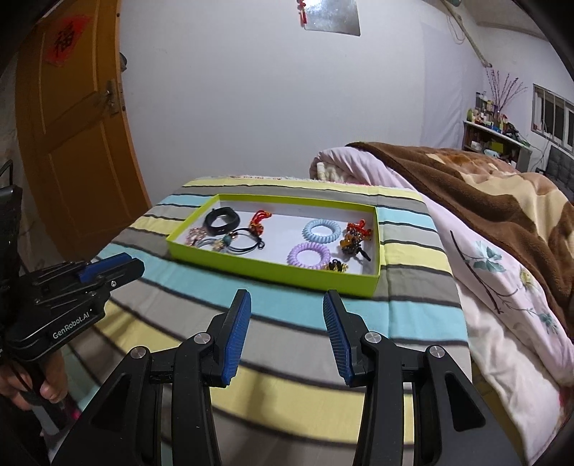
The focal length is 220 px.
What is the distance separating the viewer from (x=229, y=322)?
0.090 metres

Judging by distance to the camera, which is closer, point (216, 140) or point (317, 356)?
point (317, 356)

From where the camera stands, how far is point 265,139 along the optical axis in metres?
1.251

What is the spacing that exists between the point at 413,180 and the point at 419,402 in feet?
2.057

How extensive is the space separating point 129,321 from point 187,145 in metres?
1.227

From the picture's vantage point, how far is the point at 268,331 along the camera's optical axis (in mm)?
202

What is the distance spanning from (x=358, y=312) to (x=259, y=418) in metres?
0.139

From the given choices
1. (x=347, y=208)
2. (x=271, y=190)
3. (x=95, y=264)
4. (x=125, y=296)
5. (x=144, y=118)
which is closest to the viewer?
(x=95, y=264)

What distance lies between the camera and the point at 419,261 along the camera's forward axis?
0.250 m

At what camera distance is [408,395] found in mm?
128

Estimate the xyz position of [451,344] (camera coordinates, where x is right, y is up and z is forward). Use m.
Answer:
(0.166, -0.104, 0.157)

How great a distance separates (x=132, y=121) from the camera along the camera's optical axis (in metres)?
0.947

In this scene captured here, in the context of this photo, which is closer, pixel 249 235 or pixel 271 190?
pixel 249 235

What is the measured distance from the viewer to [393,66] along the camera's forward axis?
1060mm

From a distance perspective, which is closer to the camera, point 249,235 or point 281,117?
point 249,235

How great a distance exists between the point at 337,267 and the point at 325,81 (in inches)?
52.50

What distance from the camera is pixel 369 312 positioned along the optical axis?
208 millimetres

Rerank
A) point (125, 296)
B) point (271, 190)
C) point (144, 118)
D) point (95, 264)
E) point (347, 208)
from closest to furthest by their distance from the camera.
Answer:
1. point (95, 264)
2. point (125, 296)
3. point (347, 208)
4. point (271, 190)
5. point (144, 118)

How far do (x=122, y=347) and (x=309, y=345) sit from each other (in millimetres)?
208

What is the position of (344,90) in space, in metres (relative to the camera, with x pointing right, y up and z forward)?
(0.382, 0.969, 1.142)

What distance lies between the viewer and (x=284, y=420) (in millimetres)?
131

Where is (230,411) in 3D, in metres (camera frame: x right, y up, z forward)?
(-0.045, -0.139, 0.137)

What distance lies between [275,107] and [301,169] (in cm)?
45.1
